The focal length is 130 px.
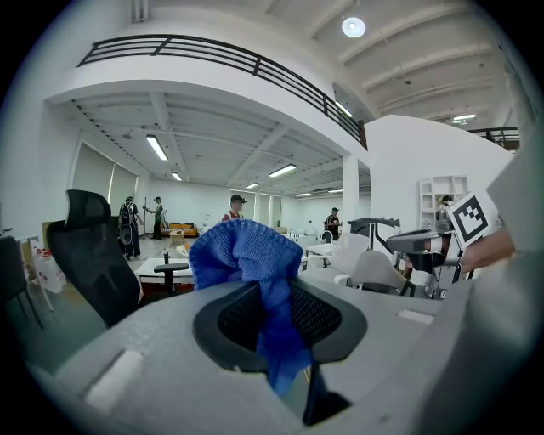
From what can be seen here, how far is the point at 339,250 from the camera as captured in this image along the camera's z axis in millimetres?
1332

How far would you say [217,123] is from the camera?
1.873m

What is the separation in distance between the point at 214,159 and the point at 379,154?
4475 millimetres

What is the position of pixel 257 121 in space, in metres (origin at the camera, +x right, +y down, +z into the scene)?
(-0.255, -1.576, 1.881)

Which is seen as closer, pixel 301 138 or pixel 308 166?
pixel 301 138

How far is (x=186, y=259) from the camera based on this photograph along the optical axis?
4.231 feet

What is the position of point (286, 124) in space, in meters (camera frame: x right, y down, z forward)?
(0.195, -1.295, 1.603)

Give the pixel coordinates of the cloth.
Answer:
(246,254)

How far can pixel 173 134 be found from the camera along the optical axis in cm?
196.9

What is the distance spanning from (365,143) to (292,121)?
2.637m

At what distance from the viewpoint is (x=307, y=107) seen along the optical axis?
1.573 meters

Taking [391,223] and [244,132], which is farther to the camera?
[244,132]

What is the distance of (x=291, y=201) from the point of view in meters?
5.719

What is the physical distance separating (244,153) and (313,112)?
1.991m

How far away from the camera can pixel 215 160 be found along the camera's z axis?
11.487 ft

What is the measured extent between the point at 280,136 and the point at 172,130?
6.915 feet

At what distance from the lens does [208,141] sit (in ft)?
8.049

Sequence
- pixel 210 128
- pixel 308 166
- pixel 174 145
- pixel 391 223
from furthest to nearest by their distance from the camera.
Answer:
pixel 308 166, pixel 174 145, pixel 210 128, pixel 391 223
